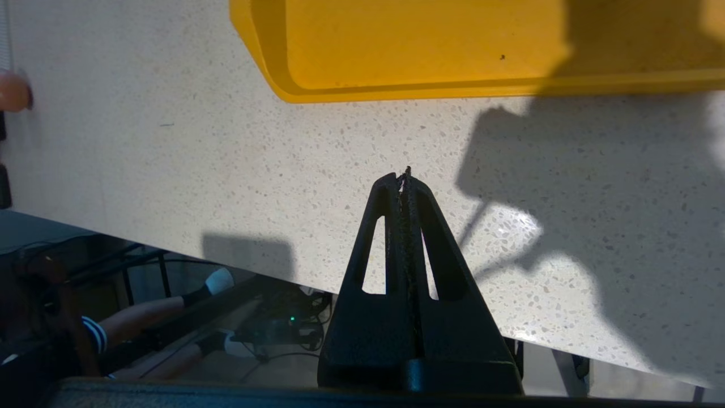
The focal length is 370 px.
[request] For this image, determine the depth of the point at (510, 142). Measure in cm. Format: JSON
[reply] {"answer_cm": 23.9}
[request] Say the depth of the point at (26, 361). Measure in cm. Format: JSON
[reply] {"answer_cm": 62.8}
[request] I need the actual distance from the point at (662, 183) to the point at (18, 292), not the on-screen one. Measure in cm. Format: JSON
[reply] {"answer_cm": 100.6}
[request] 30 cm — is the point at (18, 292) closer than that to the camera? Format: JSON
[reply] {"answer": false}
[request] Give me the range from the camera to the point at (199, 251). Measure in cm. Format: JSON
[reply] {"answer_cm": 39.1}
